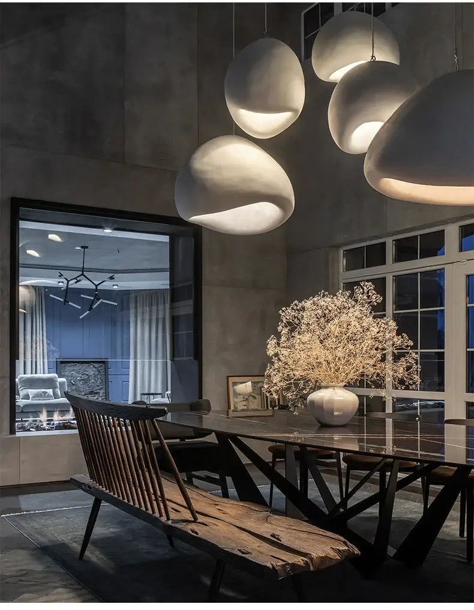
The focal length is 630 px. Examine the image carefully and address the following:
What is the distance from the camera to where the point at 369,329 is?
376cm

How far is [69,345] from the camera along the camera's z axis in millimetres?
6559

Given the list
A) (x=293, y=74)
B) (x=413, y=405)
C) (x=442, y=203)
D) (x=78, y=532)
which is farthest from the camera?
(x=413, y=405)

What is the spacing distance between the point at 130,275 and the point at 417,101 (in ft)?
17.1

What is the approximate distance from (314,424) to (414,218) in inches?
118

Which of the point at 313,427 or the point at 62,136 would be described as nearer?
the point at 313,427

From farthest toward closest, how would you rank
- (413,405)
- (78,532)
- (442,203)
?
(413,405)
(78,532)
(442,203)

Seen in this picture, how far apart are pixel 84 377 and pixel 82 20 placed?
3.82 meters

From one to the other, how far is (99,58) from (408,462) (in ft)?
17.4

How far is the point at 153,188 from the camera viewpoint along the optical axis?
23.3 ft

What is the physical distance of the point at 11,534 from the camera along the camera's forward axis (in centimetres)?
418

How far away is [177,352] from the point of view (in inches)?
286

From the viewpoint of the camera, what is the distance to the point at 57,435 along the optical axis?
20.7ft

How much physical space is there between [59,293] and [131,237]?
3.47 ft

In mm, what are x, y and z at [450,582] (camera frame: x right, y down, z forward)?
(1065, 1382, 3158)

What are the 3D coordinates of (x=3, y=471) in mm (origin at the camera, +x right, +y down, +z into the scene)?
(-2217, 1580, 6004)

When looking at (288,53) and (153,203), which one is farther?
(153,203)

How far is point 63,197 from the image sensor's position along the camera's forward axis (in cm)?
653

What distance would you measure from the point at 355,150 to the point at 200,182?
785 mm

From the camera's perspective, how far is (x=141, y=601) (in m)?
2.89

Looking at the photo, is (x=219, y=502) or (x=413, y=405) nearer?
(x=219, y=502)

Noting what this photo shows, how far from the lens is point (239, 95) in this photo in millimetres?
3145

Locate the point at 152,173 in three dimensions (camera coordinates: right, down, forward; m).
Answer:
(-0.95, -1.48, 7.10)
